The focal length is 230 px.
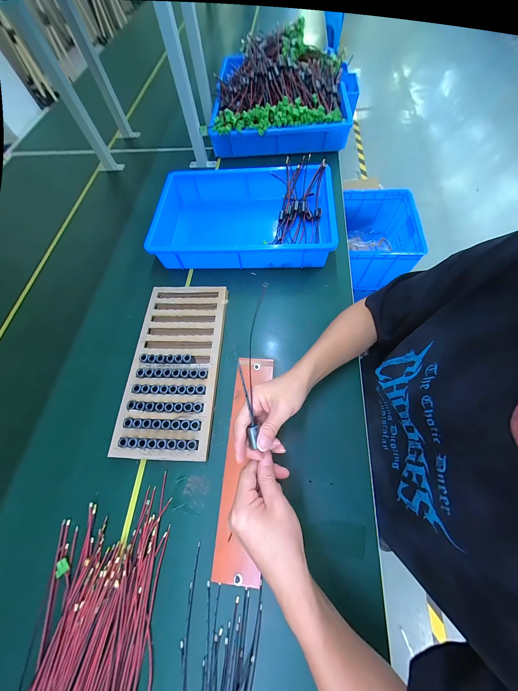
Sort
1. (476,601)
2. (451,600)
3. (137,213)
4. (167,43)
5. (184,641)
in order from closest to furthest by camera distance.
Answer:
(476,601)
(451,600)
(184,641)
(167,43)
(137,213)

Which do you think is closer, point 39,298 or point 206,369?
point 206,369

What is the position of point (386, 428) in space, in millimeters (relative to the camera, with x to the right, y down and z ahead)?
(205, 133, 367)

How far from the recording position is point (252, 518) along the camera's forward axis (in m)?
0.249

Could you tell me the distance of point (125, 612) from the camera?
1.063 feet

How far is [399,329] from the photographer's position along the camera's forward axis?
35.5 centimetres

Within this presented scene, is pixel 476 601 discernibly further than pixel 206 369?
No

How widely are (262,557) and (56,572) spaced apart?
1.155 feet

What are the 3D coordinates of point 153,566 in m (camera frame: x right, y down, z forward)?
(-0.161, 0.336, 0.345)

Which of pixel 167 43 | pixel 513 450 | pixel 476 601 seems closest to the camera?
pixel 513 450

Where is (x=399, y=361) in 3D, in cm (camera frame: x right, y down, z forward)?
(20.8, 2.3, 33.7)

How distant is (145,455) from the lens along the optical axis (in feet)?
1.291

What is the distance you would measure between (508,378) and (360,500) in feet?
0.928

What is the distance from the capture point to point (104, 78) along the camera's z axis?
0.633 m

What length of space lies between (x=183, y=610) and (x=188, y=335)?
0.437m

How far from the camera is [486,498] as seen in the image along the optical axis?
19.2 centimetres

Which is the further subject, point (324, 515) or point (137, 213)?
point (137, 213)

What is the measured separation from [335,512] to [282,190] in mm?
732

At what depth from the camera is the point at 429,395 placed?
260 mm

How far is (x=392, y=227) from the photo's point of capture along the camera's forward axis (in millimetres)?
1158

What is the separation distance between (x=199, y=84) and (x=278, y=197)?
35.8 cm

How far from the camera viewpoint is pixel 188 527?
1.203 feet

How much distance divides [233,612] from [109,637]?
0.560 feet
